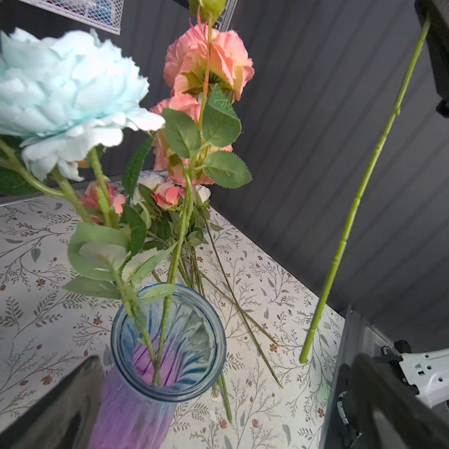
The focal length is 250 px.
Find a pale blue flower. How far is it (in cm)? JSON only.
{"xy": [60, 92], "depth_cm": 10.0}
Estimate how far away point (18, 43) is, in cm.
9.8
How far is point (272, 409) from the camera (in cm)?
43.5
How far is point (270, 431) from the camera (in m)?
0.408
